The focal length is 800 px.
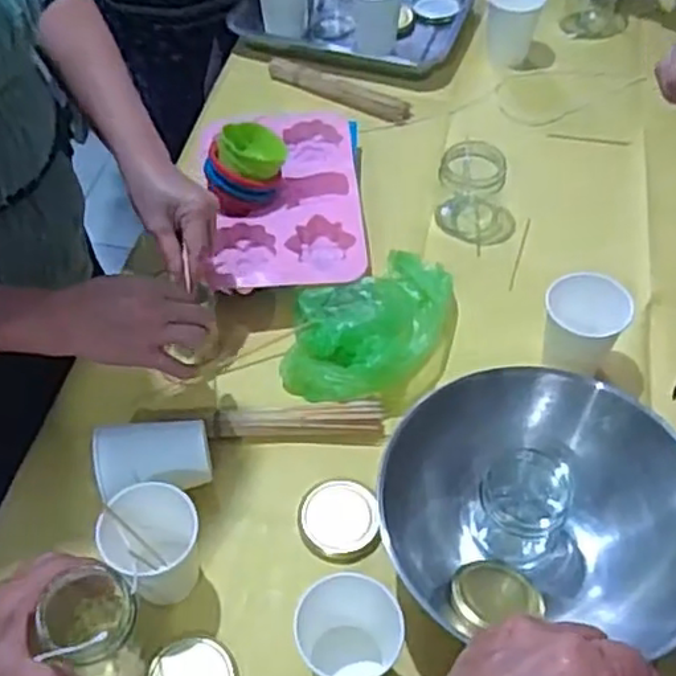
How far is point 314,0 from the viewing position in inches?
42.09

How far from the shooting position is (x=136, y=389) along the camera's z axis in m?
0.748

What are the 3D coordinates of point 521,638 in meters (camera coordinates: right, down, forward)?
(0.077, 0.126, 0.336)

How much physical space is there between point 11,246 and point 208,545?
31.0 cm

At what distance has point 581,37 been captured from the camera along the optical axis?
3.502 ft

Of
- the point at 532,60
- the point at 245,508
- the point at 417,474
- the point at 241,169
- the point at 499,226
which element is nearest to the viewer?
the point at 417,474

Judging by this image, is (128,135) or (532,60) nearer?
(128,135)

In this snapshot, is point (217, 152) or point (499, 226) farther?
point (499, 226)

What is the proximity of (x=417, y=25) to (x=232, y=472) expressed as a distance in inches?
27.82

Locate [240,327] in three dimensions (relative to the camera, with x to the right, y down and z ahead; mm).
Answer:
(-100, -11, 812)

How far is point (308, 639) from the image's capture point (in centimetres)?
59.7

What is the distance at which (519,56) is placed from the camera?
1.032 metres

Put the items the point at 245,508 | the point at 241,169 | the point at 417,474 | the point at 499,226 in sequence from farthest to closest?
the point at 499,226
the point at 241,169
the point at 245,508
the point at 417,474

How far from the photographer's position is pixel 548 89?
1.005 metres

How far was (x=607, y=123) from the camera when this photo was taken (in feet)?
3.173

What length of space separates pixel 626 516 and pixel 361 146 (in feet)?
1.725

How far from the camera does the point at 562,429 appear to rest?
1.934 ft

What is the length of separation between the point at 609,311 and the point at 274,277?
0.309m

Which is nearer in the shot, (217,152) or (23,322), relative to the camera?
(23,322)

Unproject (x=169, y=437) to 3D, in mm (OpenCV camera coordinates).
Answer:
(-137, 81, 647)

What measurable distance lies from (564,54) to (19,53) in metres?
0.706

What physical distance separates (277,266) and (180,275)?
4.53 inches

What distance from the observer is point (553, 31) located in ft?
3.553
